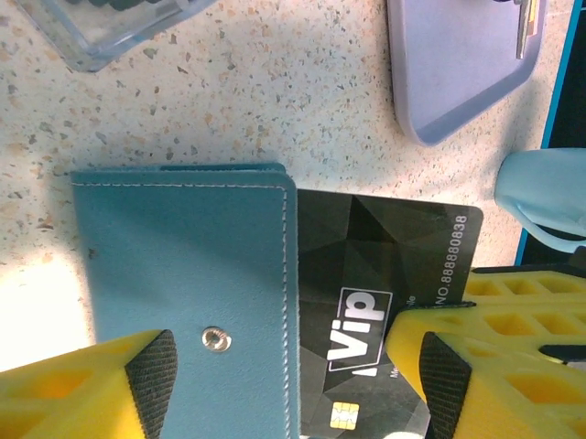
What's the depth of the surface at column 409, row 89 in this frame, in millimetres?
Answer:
197 millimetres.
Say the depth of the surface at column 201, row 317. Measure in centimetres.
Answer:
10.2 centimetres.
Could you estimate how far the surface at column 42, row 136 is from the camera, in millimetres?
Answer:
105 millimetres.
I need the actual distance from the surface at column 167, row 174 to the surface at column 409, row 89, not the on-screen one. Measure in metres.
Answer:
0.155 metres.
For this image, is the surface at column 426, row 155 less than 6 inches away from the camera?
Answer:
No.
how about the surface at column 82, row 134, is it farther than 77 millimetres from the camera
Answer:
Yes.
